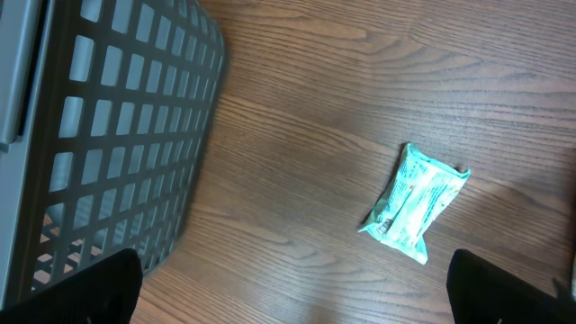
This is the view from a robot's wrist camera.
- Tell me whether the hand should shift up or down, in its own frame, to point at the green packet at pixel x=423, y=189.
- Shift down.
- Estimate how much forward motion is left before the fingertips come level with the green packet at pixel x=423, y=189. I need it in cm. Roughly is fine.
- Roughly 22 centimetres.
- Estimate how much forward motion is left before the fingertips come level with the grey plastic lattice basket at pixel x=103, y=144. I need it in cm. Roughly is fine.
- Roughly 12 centimetres.
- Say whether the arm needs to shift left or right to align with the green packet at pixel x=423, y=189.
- Right, I think.
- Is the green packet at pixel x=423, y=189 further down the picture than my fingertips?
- No.
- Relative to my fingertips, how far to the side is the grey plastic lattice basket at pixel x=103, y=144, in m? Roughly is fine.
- Close to 0.13 metres left.
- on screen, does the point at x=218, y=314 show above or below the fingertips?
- In the frame, the point at x=218, y=314 is below the fingertips.
